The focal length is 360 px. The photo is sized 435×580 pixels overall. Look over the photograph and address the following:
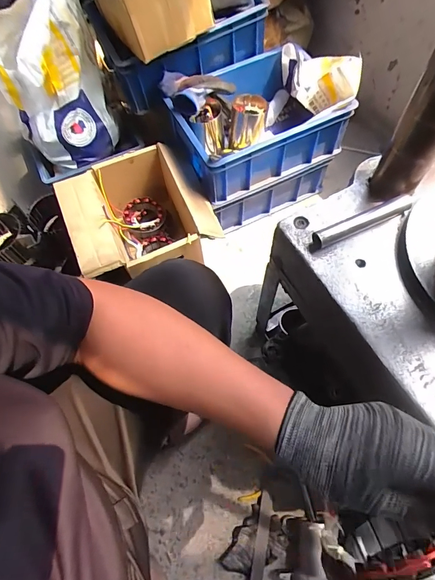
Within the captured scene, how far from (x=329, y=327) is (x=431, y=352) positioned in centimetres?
29.5

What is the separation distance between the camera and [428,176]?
22.24 inches

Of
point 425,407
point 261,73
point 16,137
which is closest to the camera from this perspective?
point 425,407

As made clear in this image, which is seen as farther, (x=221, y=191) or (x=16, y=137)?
(x=16, y=137)

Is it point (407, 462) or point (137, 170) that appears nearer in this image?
point (407, 462)

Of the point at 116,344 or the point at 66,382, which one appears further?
the point at 66,382

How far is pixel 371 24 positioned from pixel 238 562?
143.6cm

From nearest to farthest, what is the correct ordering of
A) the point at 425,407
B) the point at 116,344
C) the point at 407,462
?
the point at 407,462 < the point at 116,344 < the point at 425,407

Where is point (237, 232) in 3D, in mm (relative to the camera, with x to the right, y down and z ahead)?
(59, -168, 1050)

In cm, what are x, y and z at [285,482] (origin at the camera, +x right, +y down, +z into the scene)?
(14.3, 40.4, 75.7)

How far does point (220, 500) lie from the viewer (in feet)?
2.477

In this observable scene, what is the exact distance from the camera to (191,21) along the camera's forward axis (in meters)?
0.755

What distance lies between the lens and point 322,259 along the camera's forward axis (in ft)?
1.642

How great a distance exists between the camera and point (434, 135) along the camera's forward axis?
0.432 metres

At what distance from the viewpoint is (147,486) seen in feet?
2.532

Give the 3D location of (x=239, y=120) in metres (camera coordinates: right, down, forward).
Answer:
(0.055, -0.422, 0.899)

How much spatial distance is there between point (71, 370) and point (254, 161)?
622 millimetres

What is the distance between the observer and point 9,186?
115.6 cm

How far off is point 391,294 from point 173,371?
1.010 ft

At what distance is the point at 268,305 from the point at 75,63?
0.719 metres

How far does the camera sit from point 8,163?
3.868ft

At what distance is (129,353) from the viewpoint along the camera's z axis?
345 millimetres

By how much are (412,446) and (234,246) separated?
2.697 ft
